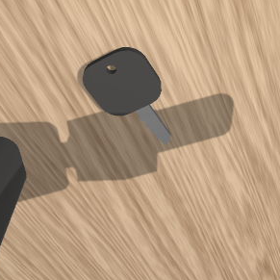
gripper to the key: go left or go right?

left

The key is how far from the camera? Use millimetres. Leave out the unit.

165

